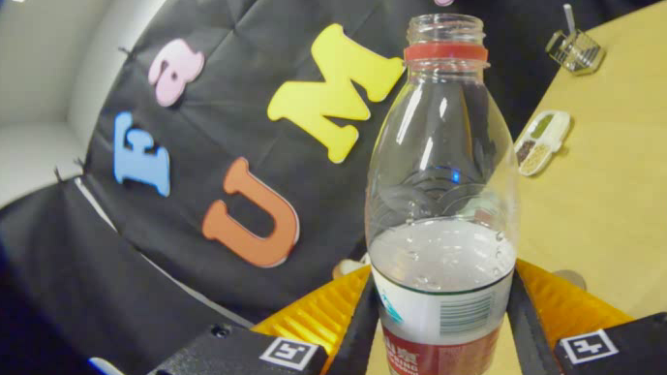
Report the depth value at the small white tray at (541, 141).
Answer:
Approximately 52.7 cm.
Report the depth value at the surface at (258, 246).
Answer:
Approximately 89.2 cm.
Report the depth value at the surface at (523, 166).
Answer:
Approximately 55.5 cm.
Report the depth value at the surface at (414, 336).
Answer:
Approximately 11.3 cm.
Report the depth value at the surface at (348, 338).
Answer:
Approximately 9.7 cm.
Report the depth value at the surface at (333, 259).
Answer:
Approximately 86.3 cm.
